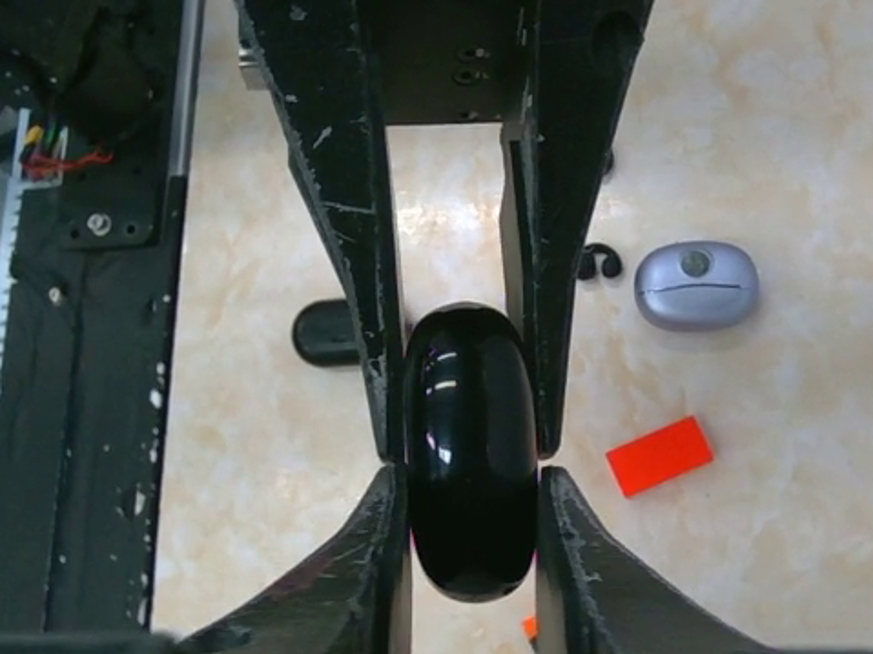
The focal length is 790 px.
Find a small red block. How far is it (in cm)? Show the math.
Location: (671, 452)
Endpoints: (614, 476), (705, 436)
Span in the image = √((705 - 614)² + (476 - 436)²) = 99 px
Physical span ≈ 5.0 cm
Depth = focal length × physical span / span in the image = 790 × 5.0 / 99 = 39.9 cm
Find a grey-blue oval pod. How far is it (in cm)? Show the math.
Location: (698, 281)
Endpoints: (635, 286), (759, 286)
Span in the image = 759 - 635 = 124 px
Physical span ≈ 6.3 cm
Depth = focal length × physical span / span in the image = 790 × 6.3 / 124 = 40.1 cm
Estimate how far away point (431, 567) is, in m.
0.10
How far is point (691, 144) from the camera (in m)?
0.45
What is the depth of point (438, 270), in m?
0.46
